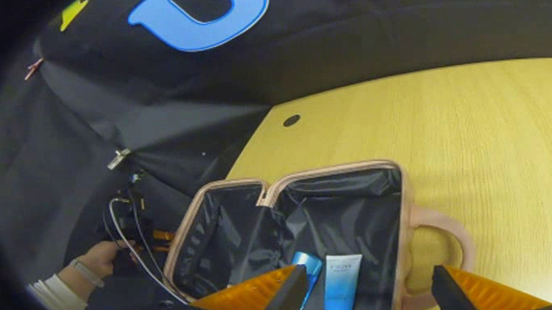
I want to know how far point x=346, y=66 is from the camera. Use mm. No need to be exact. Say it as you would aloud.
Five hundred sixty-three millimetres
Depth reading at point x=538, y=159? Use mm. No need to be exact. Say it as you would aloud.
One hundred eighty-eight millimetres
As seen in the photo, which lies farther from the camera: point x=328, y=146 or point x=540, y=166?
Point x=328, y=146
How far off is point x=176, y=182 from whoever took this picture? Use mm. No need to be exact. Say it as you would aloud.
Eight hundred seventeen millimetres
